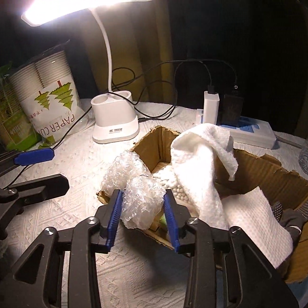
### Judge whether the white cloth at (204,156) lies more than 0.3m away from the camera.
no

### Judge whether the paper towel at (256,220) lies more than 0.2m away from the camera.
no

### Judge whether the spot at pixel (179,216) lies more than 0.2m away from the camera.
no

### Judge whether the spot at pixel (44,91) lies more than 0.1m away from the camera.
yes

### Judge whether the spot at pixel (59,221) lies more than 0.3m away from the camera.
no

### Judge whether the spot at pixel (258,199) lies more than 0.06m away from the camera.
yes

